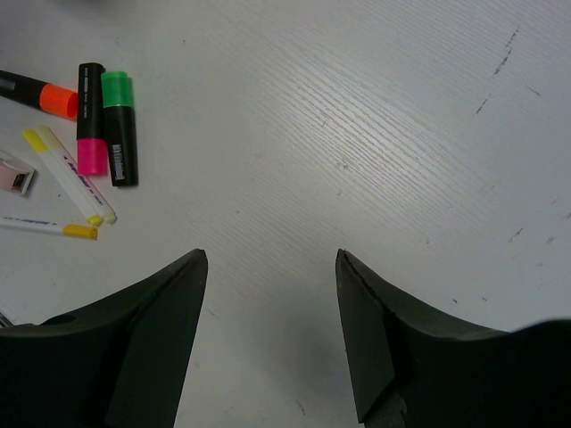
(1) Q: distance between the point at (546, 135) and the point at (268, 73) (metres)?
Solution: 0.227 m
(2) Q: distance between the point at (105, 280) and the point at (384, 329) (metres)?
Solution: 0.334 m
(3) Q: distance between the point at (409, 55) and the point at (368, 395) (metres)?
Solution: 0.272 m
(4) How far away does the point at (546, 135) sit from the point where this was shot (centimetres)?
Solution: 26.4 cm
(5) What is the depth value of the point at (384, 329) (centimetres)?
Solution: 7.9 cm
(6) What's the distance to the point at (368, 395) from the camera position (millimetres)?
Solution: 94 mm
